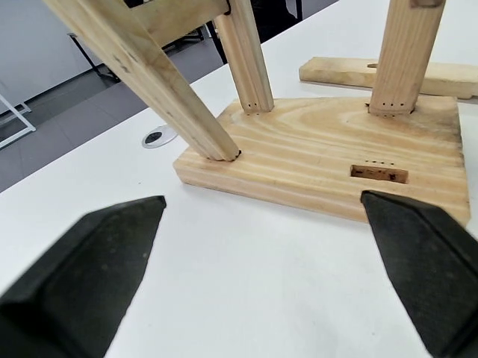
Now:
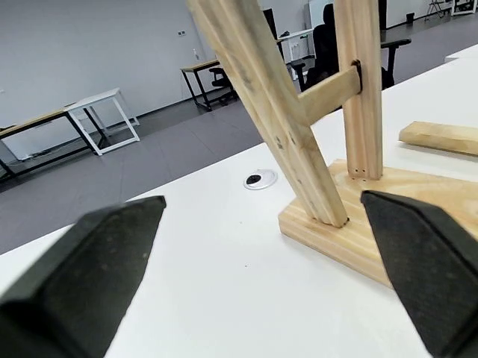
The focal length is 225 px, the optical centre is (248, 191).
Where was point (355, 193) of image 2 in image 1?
[248, 127]
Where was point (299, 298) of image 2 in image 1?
[201, 238]
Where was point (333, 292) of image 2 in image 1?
[232, 223]
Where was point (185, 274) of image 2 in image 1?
hidden
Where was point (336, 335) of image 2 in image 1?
[234, 260]
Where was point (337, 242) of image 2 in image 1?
[230, 174]
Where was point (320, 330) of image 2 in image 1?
[220, 259]
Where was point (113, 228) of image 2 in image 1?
on the gripper
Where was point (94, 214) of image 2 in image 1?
on the gripper
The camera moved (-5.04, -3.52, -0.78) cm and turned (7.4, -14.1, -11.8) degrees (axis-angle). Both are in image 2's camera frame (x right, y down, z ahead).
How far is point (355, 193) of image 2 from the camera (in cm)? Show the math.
In image 1: (248, 127)
Lens distortion: small
Without the rotation = (248, 127) rotated by (-7.4, 14.1, 11.8) degrees = (314, 163)
Disparity in x = 314 - 355 = -41 px
Pixels from centre = 314 - 248 = 66 px
Depth = (focal length * move right - pixels from centre * move ahead) / disparity = (225 * (-5.04) - 66 * (-0.78)) / (-41) = (-1134 - (-51.48)) / (-41) = -1082.52 / (-41) = 26.4 cm
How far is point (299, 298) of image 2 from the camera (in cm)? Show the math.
In image 1: (201, 238)
Lens distortion: small
Without the rotation = (201, 238) rotated by (-7.4, 14.1, 11.8) degrees = (244, 262)
Disparity in x = 244 - 299 = -55 px
Pixels from centre = 244 - 248 = -4 px
Depth = (focal length * move right - pixels from centre * move ahead) / disparity = (225 * (-5.04) - (-4) * (-0.78)) / (-55) = (-1134 - 3.12) / (-55) = -1137.12 / (-55) = 20.7 cm
